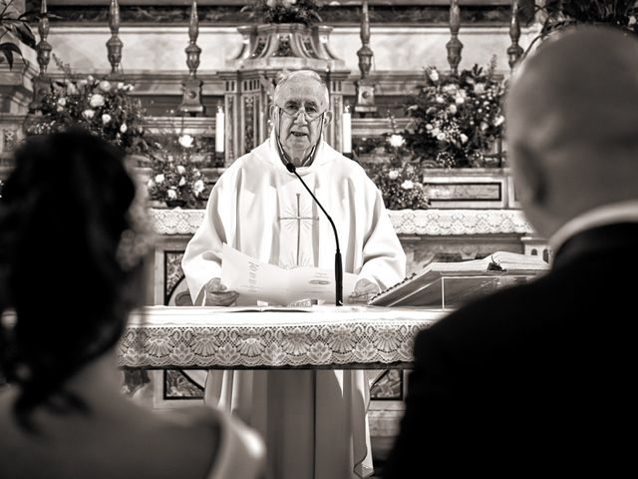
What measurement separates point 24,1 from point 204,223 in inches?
207

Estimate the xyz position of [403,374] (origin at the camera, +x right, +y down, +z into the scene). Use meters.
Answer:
(0.48, 0.77, 6.80)

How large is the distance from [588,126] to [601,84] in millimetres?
59

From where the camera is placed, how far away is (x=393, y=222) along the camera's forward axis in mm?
6855

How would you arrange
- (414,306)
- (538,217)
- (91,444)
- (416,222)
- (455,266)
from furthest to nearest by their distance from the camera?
(416,222)
(414,306)
(455,266)
(538,217)
(91,444)

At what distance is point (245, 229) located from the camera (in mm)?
5293

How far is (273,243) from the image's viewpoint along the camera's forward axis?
5.36 metres

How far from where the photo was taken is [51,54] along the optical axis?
955 cm

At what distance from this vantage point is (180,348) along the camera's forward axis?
379cm

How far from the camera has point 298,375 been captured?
16.4ft

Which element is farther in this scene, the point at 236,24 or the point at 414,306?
the point at 236,24

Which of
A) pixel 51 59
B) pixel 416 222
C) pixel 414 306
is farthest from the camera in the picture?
pixel 51 59

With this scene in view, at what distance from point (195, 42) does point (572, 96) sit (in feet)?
25.0

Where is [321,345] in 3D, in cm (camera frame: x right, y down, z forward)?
(1, 34, 380)

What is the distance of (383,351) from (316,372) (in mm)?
1187

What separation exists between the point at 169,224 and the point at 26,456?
542 centimetres

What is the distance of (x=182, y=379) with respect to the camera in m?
6.61

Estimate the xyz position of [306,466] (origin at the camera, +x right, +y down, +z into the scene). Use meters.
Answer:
(-0.05, 0.94, 4.91)

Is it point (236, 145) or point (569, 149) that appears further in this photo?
point (236, 145)

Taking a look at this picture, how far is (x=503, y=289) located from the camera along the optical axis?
1.45 meters

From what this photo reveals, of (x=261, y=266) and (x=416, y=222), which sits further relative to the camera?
(x=416, y=222)

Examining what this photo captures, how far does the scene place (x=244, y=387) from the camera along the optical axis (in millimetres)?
4996

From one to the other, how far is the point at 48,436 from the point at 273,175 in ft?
13.7
